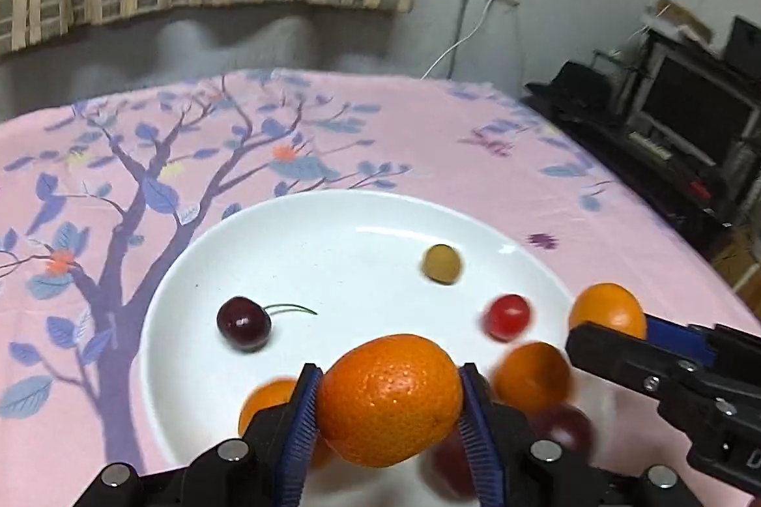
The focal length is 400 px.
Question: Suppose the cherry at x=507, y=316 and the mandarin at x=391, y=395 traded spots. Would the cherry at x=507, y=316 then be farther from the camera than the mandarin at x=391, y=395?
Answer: no

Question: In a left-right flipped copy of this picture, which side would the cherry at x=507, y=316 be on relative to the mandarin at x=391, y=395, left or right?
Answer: left

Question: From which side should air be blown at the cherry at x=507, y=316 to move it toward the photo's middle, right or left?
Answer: right

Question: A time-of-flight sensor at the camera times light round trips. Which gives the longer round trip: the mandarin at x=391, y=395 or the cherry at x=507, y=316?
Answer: the cherry

